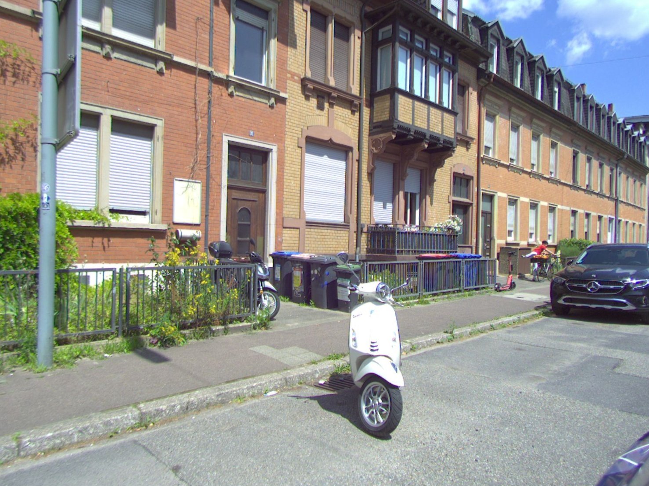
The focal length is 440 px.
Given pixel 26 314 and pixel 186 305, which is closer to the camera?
pixel 26 314

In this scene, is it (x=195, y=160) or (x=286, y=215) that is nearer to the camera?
(x=195, y=160)

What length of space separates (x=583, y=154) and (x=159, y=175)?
25.8 metres

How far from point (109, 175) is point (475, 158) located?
45.6 ft

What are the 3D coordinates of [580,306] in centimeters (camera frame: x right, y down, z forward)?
(561, 135, 1021)

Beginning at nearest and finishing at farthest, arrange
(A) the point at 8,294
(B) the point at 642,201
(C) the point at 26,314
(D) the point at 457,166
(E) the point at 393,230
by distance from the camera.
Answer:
(C) the point at 26,314 < (A) the point at 8,294 < (E) the point at 393,230 < (D) the point at 457,166 < (B) the point at 642,201

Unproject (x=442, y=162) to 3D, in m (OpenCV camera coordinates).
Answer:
(3.91, -2.61, 15.10)

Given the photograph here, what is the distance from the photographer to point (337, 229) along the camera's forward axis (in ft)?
39.8

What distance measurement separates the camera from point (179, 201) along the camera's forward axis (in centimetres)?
865

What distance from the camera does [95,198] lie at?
24.9 ft

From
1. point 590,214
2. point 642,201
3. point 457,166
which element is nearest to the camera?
point 457,166

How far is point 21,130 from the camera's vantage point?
21.8 ft

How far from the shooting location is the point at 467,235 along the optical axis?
57.9 feet

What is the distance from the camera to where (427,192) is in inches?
603

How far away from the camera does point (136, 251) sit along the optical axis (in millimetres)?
7976

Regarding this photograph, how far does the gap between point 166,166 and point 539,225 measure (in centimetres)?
1946

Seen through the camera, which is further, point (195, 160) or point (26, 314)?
point (195, 160)

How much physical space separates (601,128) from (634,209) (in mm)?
9730

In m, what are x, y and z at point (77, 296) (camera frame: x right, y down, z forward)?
(-3.75, 0.78, 6.29)

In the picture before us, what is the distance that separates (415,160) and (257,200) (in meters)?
6.47

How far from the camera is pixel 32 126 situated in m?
6.75

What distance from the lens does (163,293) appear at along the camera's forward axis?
6835 mm

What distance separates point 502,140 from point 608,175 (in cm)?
1504
